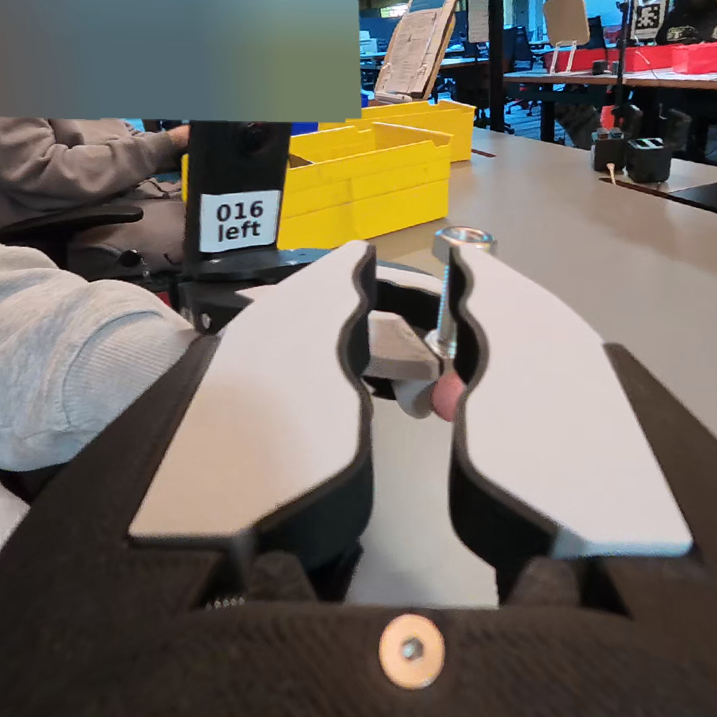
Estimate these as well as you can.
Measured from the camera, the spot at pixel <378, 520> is 277 millimeters away.
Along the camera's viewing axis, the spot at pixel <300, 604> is 63 millimeters out.
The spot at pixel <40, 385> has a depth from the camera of 307 millimeters.
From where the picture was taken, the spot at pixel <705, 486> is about 70 millimeters away.
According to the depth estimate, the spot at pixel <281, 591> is 64 millimeters from the camera.
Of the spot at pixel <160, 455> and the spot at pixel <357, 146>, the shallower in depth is the spot at pixel <160, 455>.
